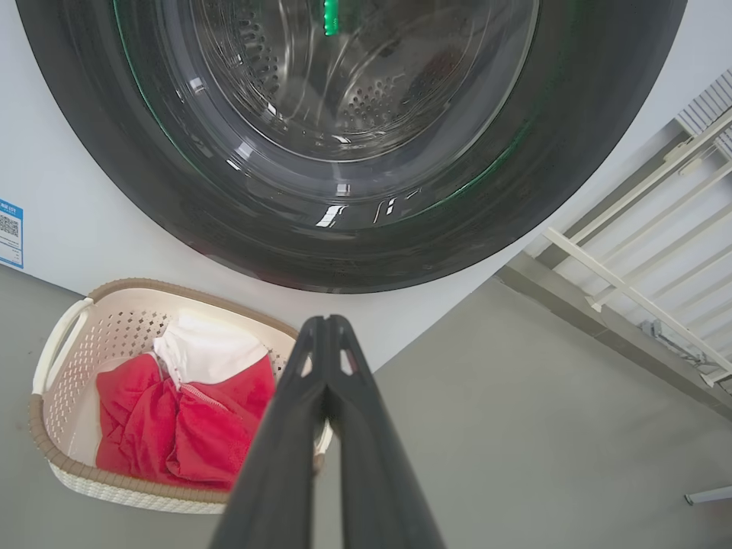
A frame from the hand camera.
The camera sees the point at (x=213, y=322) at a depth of 19.2 in.
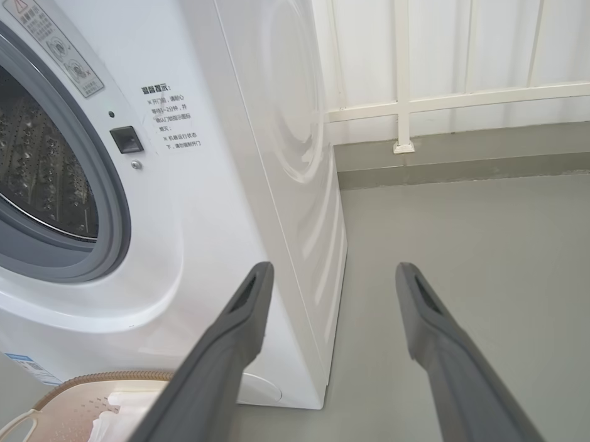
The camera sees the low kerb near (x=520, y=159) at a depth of 38.7 in.
